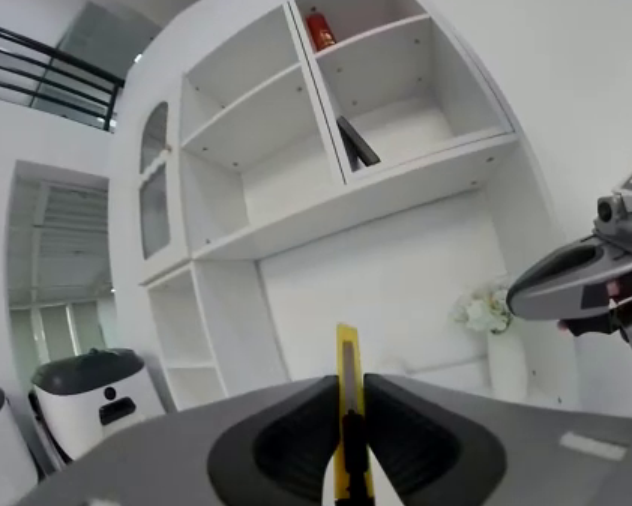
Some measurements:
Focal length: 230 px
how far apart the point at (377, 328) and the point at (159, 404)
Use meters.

1.076 m

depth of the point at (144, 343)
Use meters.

1.157 m

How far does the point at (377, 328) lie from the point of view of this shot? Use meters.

0.575 m

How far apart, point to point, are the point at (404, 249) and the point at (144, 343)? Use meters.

1.499 m

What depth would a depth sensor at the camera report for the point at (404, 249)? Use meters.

0.553 m

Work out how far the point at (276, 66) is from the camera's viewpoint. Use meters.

0.682 m

